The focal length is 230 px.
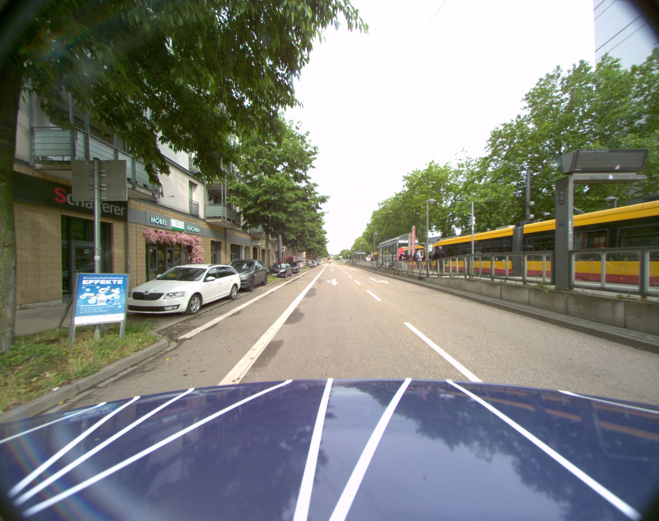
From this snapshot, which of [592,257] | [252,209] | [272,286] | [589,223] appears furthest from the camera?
[252,209]

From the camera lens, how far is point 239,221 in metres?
19.3

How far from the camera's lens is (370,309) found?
7635mm

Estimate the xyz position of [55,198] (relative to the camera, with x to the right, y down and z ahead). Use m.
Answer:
(-8.73, -2.05, 7.35)

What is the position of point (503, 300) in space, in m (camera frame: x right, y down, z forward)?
(5.27, 1.15, 7.07)

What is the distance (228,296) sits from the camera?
904 cm

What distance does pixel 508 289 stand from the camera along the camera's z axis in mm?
6903

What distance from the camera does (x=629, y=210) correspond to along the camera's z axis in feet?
28.5

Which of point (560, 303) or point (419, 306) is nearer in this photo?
point (560, 303)

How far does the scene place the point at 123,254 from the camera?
999 cm

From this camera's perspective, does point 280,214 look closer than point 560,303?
No

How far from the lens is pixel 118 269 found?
9735 mm

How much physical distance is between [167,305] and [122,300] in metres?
1.96

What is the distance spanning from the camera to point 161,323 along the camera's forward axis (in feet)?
21.1

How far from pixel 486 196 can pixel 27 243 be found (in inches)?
1355

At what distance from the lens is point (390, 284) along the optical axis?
1466cm

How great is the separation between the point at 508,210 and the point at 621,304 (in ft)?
98.9

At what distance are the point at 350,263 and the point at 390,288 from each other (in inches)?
2128

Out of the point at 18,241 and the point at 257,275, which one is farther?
the point at 257,275

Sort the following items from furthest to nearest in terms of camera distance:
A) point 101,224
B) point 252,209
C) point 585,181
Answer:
1. point 252,209
2. point 101,224
3. point 585,181

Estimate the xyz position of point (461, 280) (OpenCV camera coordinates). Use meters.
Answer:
(5.43, 0.74, 9.62)

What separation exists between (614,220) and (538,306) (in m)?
7.32

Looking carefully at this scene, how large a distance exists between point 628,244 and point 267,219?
19.4 meters
